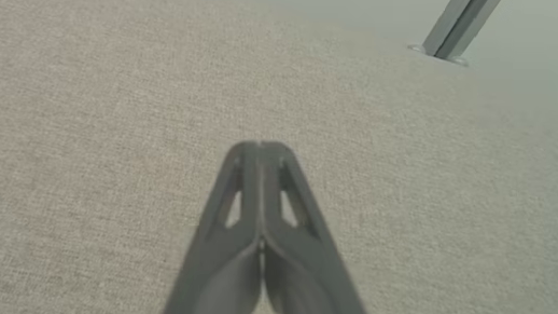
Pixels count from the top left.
How much distance separates the camera from the spot at (273, 71)? The depth is 36.8 cm.
the depth at the spot at (357, 66)? About 41.9 cm.
Estimate the distance from the camera to the spot at (532, 153). That's 41.4 cm.
I want to know how far the spot at (511, 261) is from the camera. That's 31.2 cm.
Quick one: depth of the spot at (367, 36)? The spot at (367, 36) sits about 47.9 cm away.
